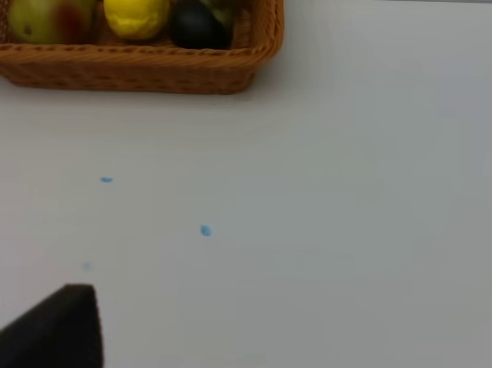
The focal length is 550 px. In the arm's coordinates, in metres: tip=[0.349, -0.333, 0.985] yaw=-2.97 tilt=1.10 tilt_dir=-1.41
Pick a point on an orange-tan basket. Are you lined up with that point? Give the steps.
Orange-tan basket: pixel (109, 63)
Going straight down, the gripper lands: below the picture
Offset right in the picture ~ -0.159 m
Offset up in the picture ~ 0.328 m
Picture right, in the arm's axes = (cos(yaw), sin(yaw)) = (cos(-2.97), sin(-2.97)) = (-0.985, -0.171)
Picture up, in the arm's axes = (-sin(yaw), cos(yaw)) = (0.171, -0.985)
Move = offset right * picture right + offset up * picture up = -0.159 * (-0.985, -0.171) + 0.328 * (0.171, -0.985) = (0.213, -0.296) m
Target = tip + move = (0.349, -0.333) + (0.213, -0.296) = (0.562, -0.629) m
Length of the move = sqrt(0.213**2 + (-0.296)**2) = 0.365 m
Lined up (within 0.02 m)? 0.365 >= 0.02, so no
